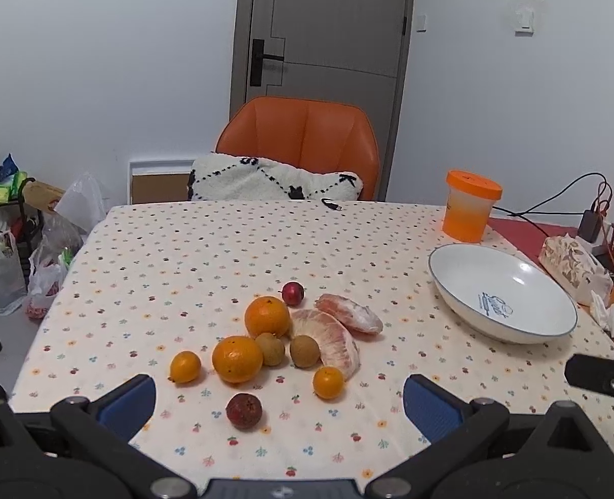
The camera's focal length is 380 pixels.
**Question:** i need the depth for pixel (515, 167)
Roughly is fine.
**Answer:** Its depth is about 117 centimeters.

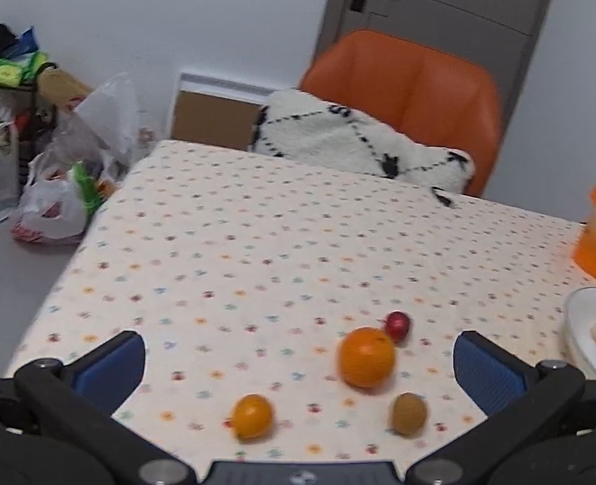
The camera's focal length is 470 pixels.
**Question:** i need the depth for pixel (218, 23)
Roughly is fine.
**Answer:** Its depth is about 159 centimeters.

